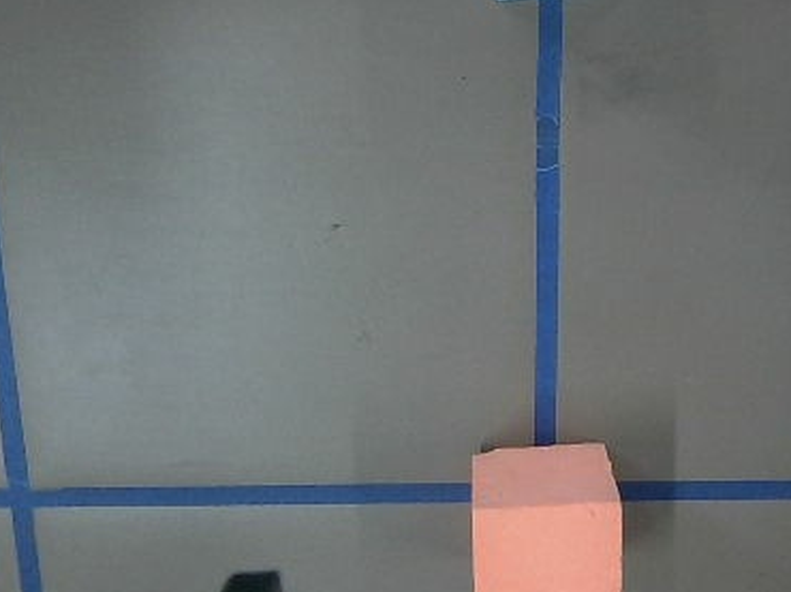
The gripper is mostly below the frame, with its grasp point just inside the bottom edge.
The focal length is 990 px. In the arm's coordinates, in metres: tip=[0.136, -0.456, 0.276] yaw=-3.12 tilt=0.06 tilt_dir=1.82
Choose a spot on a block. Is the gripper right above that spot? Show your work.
Block: pixel (548, 503)
Going straight down, the gripper lands at: (526, 254)
Gap right in the image: about 0.006 m
Gap up in the image: about -0.092 m
Image right, in the arm's axes = (cos(yaw), sin(yaw)) = (cos(-3.12), sin(-3.12)) = (-1.000, -0.022)
Image up, in the arm's axes = (-sin(yaw), cos(yaw)) = (0.022, -1.000)
Move = gap right * image right + gap up * image up = 0.006 * (-1.000, -0.022) + (-0.092) * (0.022, -1.000) = (-0.008, 0.092) m
New position = tip + move = (0.136, -0.456) + (-0.008, 0.092) = (0.128, -0.364) m
Length of the move = sqrt((-0.008)^2 + 0.092^2) = 0.092 m
Lined up (within 0.02 m)? 0.092 >= 0.02, so no
